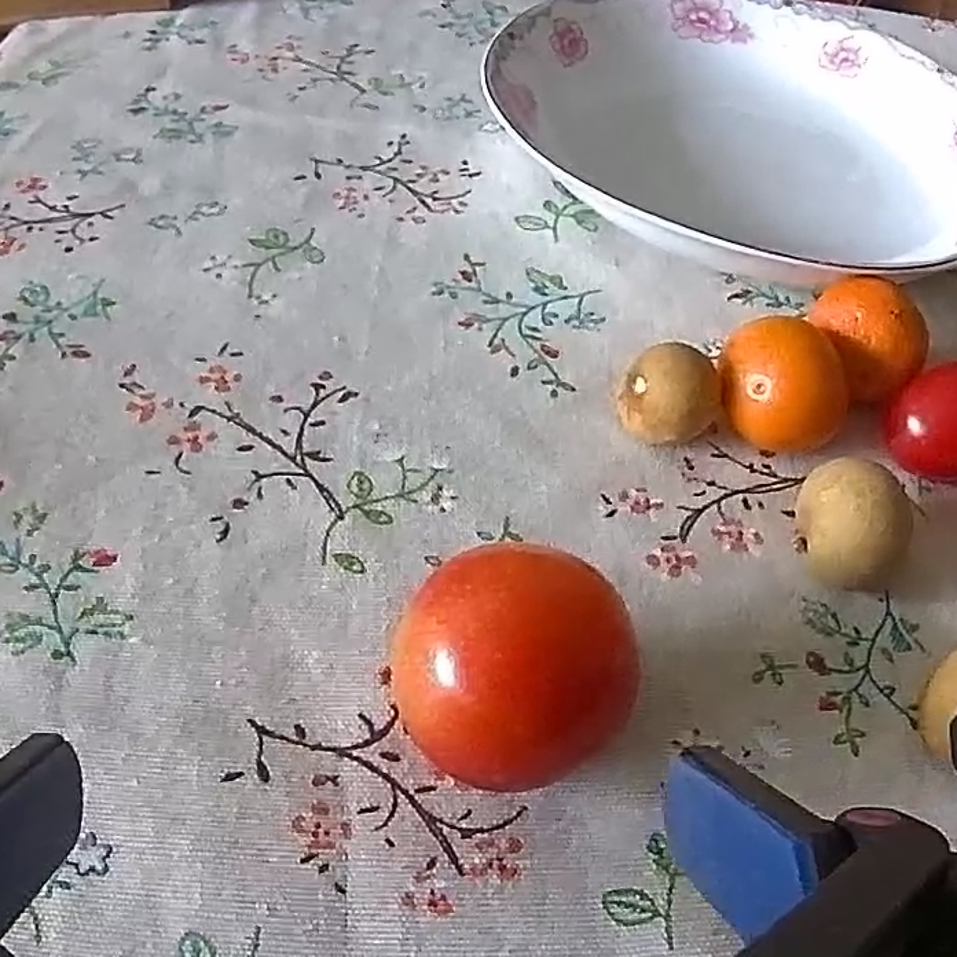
What's the grasp width for the tomato at column 514, row 657? around 0.042 m
which of the tomato at column 514, row 657 and the white flowered plate at column 781, row 142 does the camera see from farther away the white flowered plate
